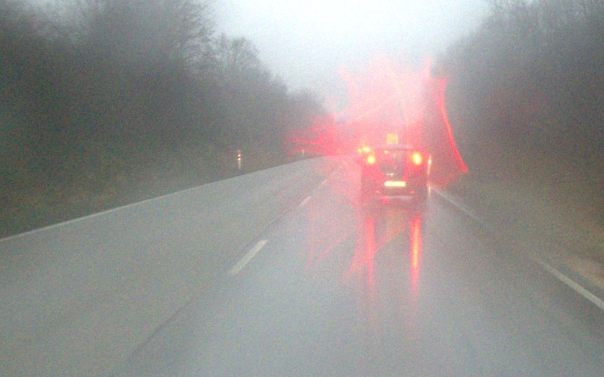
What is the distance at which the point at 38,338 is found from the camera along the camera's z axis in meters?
7.75

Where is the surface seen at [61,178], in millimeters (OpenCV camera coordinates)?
(-6898, -308, 28612)

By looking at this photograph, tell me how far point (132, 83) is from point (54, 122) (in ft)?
29.0

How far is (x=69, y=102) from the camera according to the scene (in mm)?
36026

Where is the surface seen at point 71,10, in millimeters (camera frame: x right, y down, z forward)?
(-9180, -6844, 39413)

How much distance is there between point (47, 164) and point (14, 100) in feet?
6.44

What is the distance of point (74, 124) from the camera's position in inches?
1428

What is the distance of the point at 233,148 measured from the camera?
47146 mm

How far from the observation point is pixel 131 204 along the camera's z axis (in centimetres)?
2295

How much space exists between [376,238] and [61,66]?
1409 cm

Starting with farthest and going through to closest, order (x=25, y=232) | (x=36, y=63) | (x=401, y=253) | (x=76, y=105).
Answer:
1. (x=76, y=105)
2. (x=36, y=63)
3. (x=401, y=253)
4. (x=25, y=232)

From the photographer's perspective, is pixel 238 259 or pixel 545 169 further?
pixel 545 169

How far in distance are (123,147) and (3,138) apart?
10199mm

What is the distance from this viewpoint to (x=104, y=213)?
2060 centimetres

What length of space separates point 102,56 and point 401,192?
20.5 m

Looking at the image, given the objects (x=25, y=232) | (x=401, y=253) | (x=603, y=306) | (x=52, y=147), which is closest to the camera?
(x=603, y=306)

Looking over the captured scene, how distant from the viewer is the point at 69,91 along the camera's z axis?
3477 cm

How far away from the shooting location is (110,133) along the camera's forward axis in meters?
40.9

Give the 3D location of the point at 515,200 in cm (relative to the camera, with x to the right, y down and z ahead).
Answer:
(534, 30, 2377)

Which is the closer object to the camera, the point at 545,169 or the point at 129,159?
the point at 545,169

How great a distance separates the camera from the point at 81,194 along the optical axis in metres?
27.2

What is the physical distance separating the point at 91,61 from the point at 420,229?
19.6m

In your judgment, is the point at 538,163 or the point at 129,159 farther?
the point at 129,159
